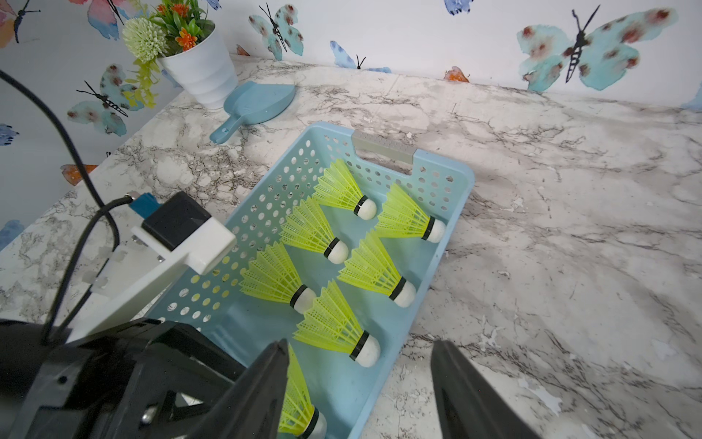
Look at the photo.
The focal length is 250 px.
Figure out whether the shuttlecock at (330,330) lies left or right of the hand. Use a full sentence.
In the photo, the shuttlecock at (330,330) is found to the left of the gripper.
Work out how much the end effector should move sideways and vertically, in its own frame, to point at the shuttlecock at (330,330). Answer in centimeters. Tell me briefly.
Move the gripper 2.4cm to the left and 11.7cm down.
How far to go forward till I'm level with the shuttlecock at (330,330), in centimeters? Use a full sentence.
For the fingertips to be even with the shuttlecock at (330,330), the arm must advance 11.2cm.
